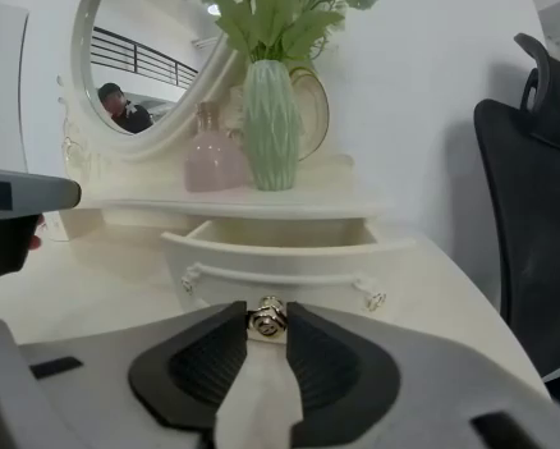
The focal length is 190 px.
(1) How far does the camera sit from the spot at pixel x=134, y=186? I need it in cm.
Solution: Roughly 31.4 cm.
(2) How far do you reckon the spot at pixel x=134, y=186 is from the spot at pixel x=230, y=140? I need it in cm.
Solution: Roughly 24.7 cm.
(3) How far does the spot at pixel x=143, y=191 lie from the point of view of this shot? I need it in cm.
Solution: Roughly 24.7 cm.
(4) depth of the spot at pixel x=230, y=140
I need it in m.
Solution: Roughly 0.217 m.
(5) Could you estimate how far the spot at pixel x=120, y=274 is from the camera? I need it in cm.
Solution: Roughly 21.4 cm.
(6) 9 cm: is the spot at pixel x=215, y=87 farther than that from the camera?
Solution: Yes.
